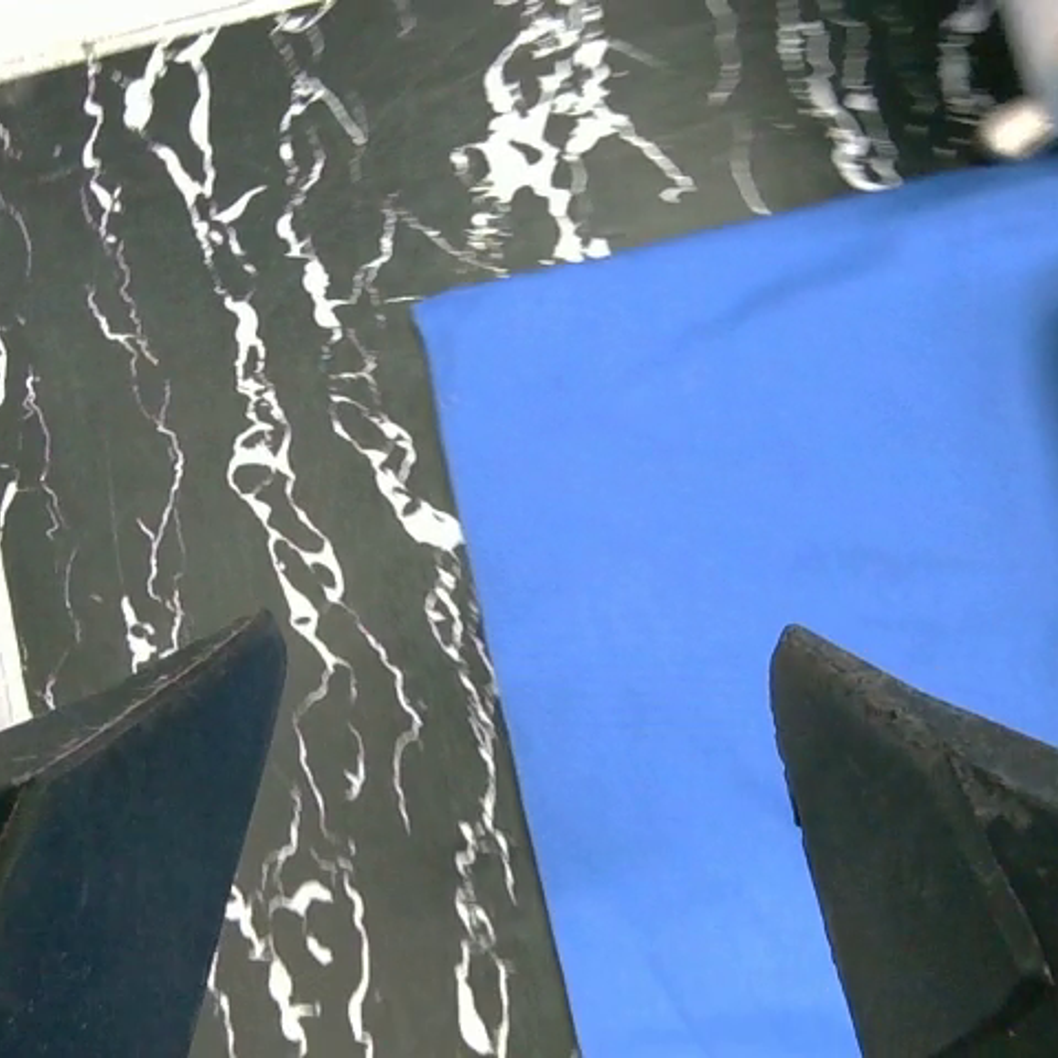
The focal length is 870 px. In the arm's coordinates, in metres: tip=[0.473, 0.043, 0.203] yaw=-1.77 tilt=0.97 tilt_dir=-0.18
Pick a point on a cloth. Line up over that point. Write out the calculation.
Cloth: at (834, 483)
Spot straight below the gripper: (537, 632)
Offset right in the picture ≈ 0.114 m
Offset up in the picture ≈ 0.058 m
Picture right, in the arm's axes = (cos(yaw), sin(yaw)) = (cos(-1.77), sin(-1.77)) = (-0.198, -0.980)
Picture up, in the arm's axes = (-sin(yaw), cos(yaw)) = (0.980, -0.198)
Move = offset right × picture right + offset up × picture up = 0.114 × (-0.198, -0.980) + 0.058 × (0.980, -0.198) = (0.034, -0.123) m
New position = tip + move = (0.473, 0.043) + (0.034, -0.123) = (0.507, -0.080) m
Distance to move = √(0.034² + (-0.123)²) = 0.128 m
Lined up already (within 0.02 m)? 0.128 ≥ 0.02, so no
